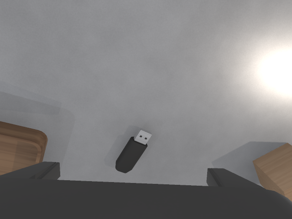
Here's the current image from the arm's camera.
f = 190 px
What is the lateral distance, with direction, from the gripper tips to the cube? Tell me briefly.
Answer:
Maybe 0.140 m to the right.
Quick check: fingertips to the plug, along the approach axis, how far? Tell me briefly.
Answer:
The plug: 0.057 m.
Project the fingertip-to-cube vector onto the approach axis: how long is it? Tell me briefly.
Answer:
About 0.082 m along the axis.
